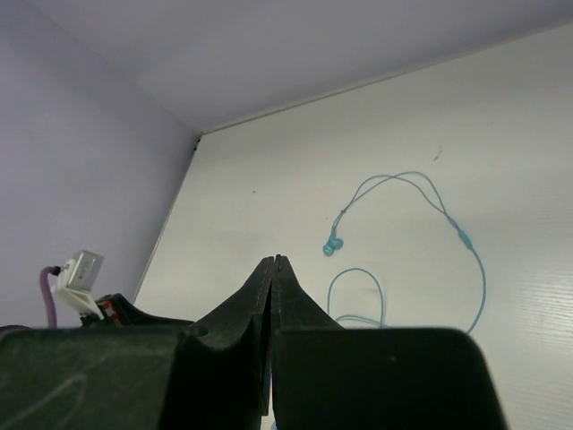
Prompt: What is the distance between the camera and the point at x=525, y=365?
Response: Roughly 33.6 cm.

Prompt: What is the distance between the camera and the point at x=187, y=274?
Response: Roughly 73.0 cm.

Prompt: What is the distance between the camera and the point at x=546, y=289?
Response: Roughly 35.2 cm.

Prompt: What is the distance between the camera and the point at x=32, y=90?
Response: Roughly 72.3 cm.

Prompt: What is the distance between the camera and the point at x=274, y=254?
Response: Roughly 60.6 cm.

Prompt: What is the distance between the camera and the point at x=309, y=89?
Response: Roughly 74.5 cm.

